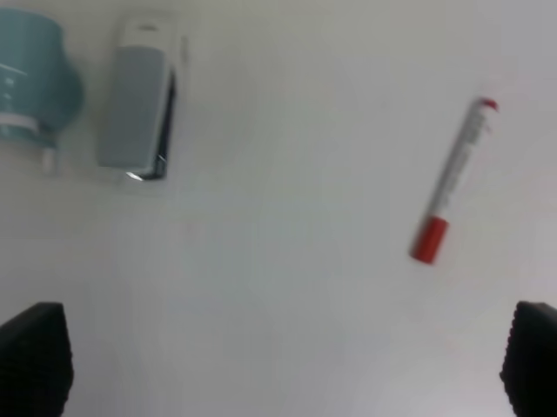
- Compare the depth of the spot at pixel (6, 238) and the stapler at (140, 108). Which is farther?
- The spot at pixel (6, 238)
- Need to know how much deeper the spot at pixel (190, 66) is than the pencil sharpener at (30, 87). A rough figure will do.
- ~86 millimetres
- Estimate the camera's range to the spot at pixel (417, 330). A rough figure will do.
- ~427 millimetres
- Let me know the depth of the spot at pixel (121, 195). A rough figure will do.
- ~431 millimetres
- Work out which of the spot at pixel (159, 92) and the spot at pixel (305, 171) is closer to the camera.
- The spot at pixel (159, 92)
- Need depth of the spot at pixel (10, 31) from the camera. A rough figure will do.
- ~342 millimetres
